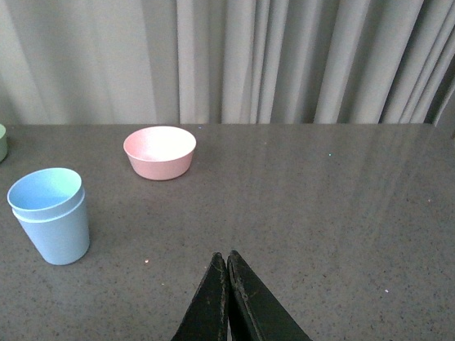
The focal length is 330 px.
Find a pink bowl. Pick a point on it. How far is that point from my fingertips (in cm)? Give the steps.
Where the fingertips would meet: at (224, 260), depth ≈ 10.0 cm
Pink bowl: at (159, 151), depth ≈ 59.6 cm
Forward = object depth − fingertip depth = 59.6 − 10.0 = 49.6 cm
Right of the fingertips ≈ -7.9 cm
Down from the fingertips ≈ -8.9 cm
Total distance = √(forward² + right² + down²) = √(49.6² + (-7.9)² + (-8.9)²) = 51.0 cm
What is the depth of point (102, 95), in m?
0.685
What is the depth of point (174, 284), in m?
0.364
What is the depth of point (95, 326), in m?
0.322
